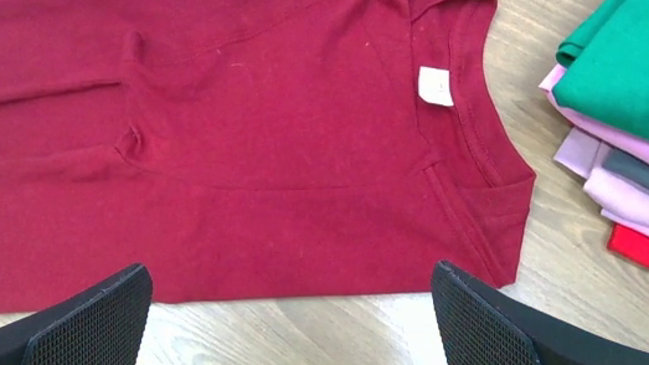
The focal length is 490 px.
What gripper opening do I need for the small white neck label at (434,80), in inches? Something like 0.8 inches.
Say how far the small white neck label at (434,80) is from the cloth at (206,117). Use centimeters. 16.4 centimeters or so.
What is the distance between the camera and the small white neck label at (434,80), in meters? Approximately 0.338 meters.
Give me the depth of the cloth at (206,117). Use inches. Roughly 13.8 inches from the viewpoint.
